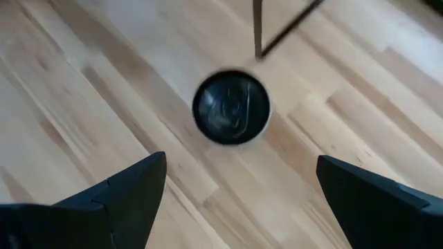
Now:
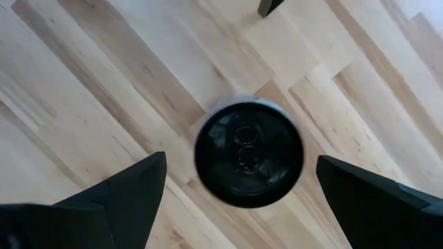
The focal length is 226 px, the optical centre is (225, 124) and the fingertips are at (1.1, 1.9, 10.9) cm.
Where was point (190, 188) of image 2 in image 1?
[206, 210]
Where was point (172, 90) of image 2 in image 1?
[191, 122]
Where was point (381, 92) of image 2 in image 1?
[371, 112]
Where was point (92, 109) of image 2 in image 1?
[128, 140]
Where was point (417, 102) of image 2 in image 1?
[408, 119]
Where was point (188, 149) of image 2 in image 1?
[204, 171]
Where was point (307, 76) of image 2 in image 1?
[302, 103]
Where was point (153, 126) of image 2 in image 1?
[175, 153]
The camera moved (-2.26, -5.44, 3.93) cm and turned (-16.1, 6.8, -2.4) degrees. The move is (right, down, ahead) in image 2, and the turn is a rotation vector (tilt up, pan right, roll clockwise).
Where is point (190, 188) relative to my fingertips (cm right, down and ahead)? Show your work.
Same point in image 1: (206, 210)
Lens distortion: small
Corrected for the turn = (206, 210) rotated by (16.1, -6.8, 2.4) degrees = (178, 142)
Shift in y = 142 - 188 = -46 px
Pixels from centre = 142 - 124 = 18 px
Depth = (focal length · move down - pixels from centre · move ahead) / shift = (226 · (-5.44) - 18 · 3.93) / (-46) = (-1229.44 - 70.74) / (-46) = -1300.18 / (-46) = 28.3 cm
Right of the camera = (x - centre x) · depth / focal length = (190 - 225) · 28.3 / 226 = -4.4 cm
Down from the camera = (y - centre y) · depth / focal length = (188 - 124) · 28.3 / 226 = 8.0 cm
Offset = (right, down, depth) - fingertips = (-4.4, 8.0, 28.3) - (1.1, 1.9, 10.9) = (-5.5, 6.1, 17.4) cm
Between the fingers? no
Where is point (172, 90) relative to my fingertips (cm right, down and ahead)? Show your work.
Same point in image 1: (191, 122)
Lens distortion: small
Corrected for the turn = (191, 122) rotated by (16.1, -6.8, 2.4) degrees = (162, 53)
Shift in y = 53 - 90 = -37 px
Pixels from centre = 53 - 124 = -71 px
Depth = (focal length · move down - pixels from centre · move ahead) / shift = (226 · (-5.44) - (-71) · 3.93) / (-37) = (-1229.44 - (-279.03)) / (-37) = -950.41 / (-37) = 25.7 cm
Right of the camera = (x - centre x) · depth / focal length = (172 - 225) · 25.7 / 226 = -6.0 cm
Down from the camera = (y - centre y) · depth / focal length = (90 - 124) · 25.7 / 226 = -3.9 cm
Offset = (right, down, depth) - fingertips = (-6.0, -3.9, 25.7) - (1.1, 1.9, 10.9) = (-7.1, -5.8, 14.8) cm
Between the fingers? no
